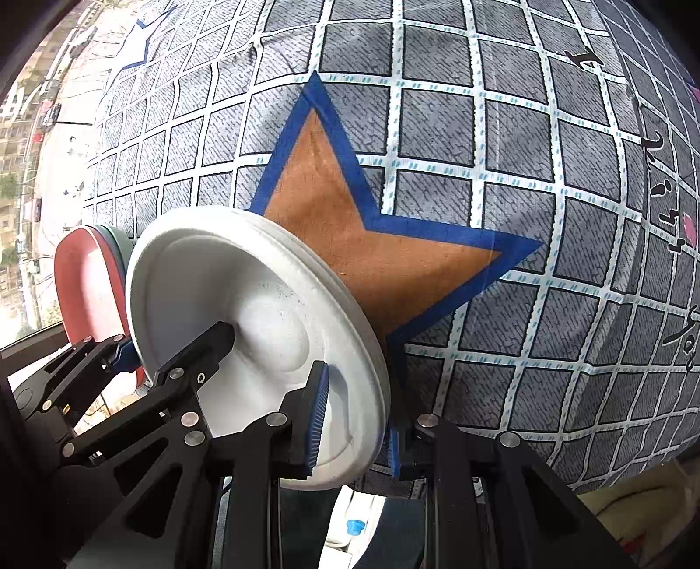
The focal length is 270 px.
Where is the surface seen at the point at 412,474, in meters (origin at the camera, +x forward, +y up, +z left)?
(0.070, -0.054, -0.018)

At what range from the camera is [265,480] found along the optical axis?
0.173 ft

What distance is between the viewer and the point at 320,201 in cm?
14.0

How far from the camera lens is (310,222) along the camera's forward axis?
14.4 centimetres

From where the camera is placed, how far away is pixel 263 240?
8.5 cm

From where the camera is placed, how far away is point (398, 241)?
136 millimetres

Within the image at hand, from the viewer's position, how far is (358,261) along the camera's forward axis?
0.14 metres

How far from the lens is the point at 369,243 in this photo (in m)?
0.14

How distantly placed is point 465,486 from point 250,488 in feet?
0.18

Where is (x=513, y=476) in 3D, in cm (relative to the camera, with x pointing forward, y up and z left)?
(5.6, -5.2, -4.6)

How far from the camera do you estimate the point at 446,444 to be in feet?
0.23

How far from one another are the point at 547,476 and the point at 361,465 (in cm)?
7.6

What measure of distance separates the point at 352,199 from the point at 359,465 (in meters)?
0.13

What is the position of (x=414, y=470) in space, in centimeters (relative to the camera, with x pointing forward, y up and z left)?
(6.9, -5.3, -1.9)

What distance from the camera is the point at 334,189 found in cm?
13.7
